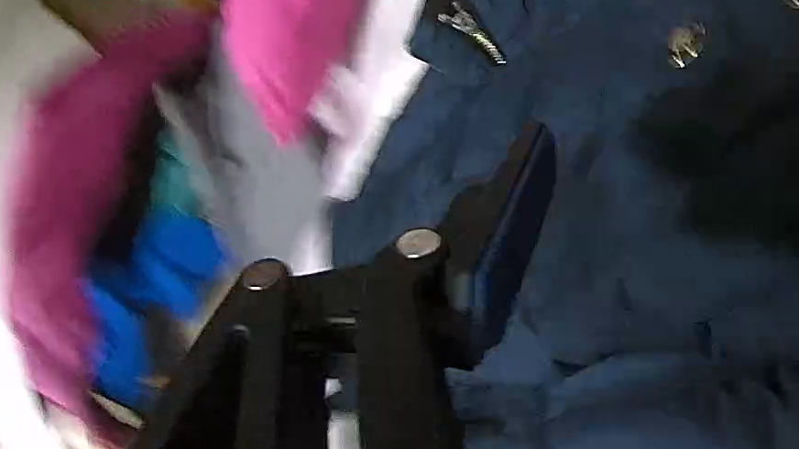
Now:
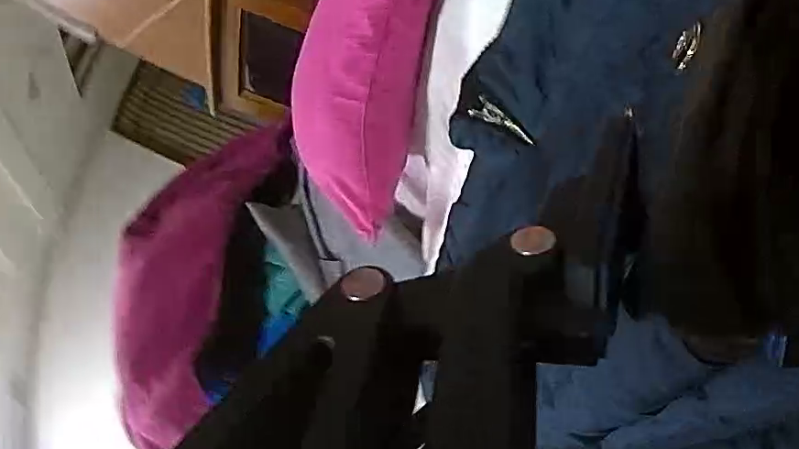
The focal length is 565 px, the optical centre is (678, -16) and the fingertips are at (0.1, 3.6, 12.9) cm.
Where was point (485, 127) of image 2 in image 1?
[451, 37]
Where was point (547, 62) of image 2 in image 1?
out of view
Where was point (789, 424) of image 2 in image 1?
out of view
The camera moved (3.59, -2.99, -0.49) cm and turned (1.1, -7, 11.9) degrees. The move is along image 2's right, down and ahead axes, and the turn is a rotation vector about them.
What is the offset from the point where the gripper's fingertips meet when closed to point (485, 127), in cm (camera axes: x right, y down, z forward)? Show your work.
Same point in image 1: (451, 37)
Lens distortion: small
Without the rotation = (451, 37) rotated by (-1.1, 7, -11.9) degrees = (543, 83)
Disparity in x = 543 - 485 = 58 px
Pixels from centre = 543 - 678 = -135 px
Depth = (focal length * move right - pixels from centre * move ahead) / disparity = (565 * 3.59 - (-135) * (-0.49)) / 58 = (2028.35 - 66.15) / 58 = 1962.2 / 58 = 33.8 cm
Right of the camera: about -12.4 cm
Down from the camera: about 9.1 cm
Offset = (right, down, depth) - fingertips = (-12.4, 9.1, 33.8) - (0.1, 3.6, 12.9) = (-12.5, 5.5, 20.9) cm
Would the fingertips close on that exact spot? no
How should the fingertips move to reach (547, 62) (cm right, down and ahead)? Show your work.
Same point in image 1: out of view, so can't triangulate
Estimated depth: about 30.9 cm
Right of the camera: about -7.4 cm
Down from the camera: about 4.4 cm
Offset = (right, down, depth) - fingertips = (-7.4, 4.4, 30.9) - (0.1, 3.6, 12.9) = (-7.5, 0.8, 18.0) cm
Would the fingertips close on that exact spot? no
